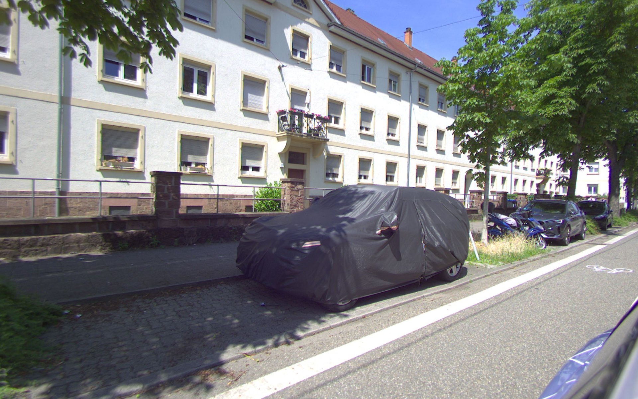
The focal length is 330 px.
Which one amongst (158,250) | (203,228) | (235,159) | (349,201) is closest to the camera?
(349,201)

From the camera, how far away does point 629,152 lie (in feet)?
70.8

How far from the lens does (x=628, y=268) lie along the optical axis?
7285mm

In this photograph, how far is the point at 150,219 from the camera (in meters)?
7.22

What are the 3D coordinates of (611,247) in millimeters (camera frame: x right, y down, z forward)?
(9524, 1609, 10588)

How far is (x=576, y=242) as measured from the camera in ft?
38.5

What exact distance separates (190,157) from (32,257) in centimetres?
849

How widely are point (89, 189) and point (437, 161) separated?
23129 millimetres

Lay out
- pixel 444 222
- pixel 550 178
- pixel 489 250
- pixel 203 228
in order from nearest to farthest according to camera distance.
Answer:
pixel 444 222 < pixel 203 228 < pixel 489 250 < pixel 550 178

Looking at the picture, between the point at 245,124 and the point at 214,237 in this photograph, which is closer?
the point at 214,237

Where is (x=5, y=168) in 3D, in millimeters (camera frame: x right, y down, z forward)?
(-9479, -791, 10114)

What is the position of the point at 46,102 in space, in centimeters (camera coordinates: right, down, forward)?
(-867, -290, 1068)

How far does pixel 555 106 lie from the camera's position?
13.5 meters

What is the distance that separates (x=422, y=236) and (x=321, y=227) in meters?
1.89

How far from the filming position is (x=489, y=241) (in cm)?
939

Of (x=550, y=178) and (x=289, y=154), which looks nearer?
(x=289, y=154)

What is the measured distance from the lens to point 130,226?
6977 millimetres

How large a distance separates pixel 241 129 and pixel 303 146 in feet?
12.0

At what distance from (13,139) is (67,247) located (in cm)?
663

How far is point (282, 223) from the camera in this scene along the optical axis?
4.62 metres

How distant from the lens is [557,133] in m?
14.3

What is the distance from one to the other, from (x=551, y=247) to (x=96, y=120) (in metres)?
15.6

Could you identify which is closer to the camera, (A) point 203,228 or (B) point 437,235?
(B) point 437,235
